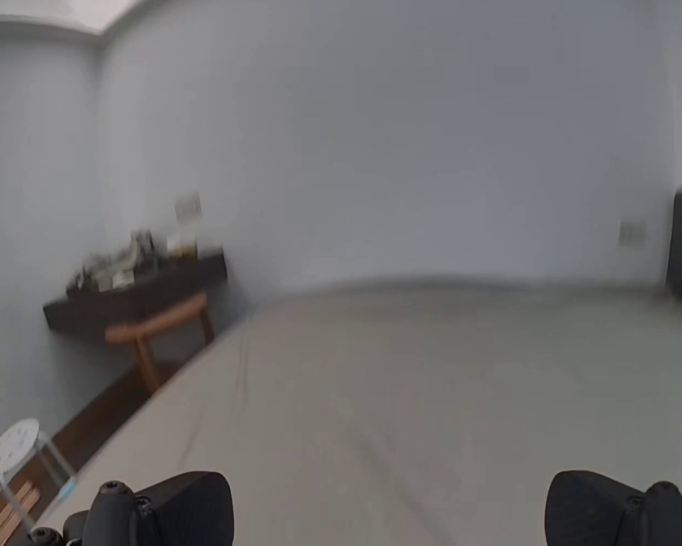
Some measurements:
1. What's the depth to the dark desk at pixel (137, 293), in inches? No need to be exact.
39 in
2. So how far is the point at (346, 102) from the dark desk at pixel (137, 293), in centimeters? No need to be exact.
111 cm
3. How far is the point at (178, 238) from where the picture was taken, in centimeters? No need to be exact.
140 cm
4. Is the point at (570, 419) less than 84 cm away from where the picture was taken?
yes
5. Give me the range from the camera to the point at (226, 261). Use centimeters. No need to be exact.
155 cm
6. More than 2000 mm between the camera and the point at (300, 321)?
no
